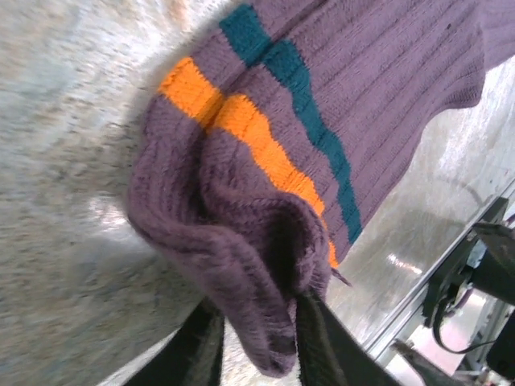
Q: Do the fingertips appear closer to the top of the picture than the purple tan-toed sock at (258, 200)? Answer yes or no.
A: no
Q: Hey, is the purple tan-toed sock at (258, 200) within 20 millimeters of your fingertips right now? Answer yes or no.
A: no
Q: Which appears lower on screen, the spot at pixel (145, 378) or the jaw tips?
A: the spot at pixel (145, 378)
